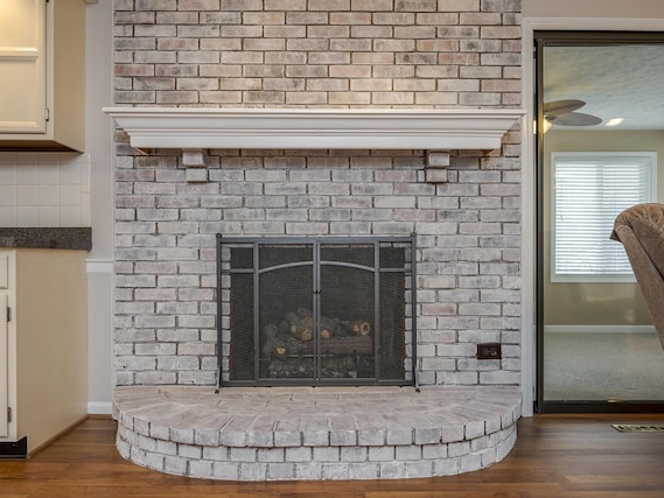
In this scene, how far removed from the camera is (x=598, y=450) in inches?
91.2

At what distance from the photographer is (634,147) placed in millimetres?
2852

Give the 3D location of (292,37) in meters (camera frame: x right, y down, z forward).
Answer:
(-0.19, -0.99, 2.67)

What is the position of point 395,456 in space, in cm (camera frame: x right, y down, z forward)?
(23, 75, 206)

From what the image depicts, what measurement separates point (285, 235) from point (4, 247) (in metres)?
1.15

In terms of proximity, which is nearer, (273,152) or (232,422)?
(232,422)

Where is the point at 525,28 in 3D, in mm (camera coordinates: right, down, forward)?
(940, -1070, 2759)

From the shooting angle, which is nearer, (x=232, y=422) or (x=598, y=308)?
(x=232, y=422)

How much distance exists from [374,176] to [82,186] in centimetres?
140

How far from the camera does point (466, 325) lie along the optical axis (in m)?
2.70

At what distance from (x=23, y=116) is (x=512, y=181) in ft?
7.30

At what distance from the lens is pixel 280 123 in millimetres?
2427

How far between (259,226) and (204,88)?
703 mm

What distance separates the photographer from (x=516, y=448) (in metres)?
2.34

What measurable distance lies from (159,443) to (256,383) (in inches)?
22.6

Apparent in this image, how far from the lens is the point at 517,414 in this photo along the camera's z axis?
93.0 inches

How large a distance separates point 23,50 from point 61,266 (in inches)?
37.0

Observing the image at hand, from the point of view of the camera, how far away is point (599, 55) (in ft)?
9.31

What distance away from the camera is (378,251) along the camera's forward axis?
2.63 meters

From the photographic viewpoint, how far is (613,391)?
9.42ft
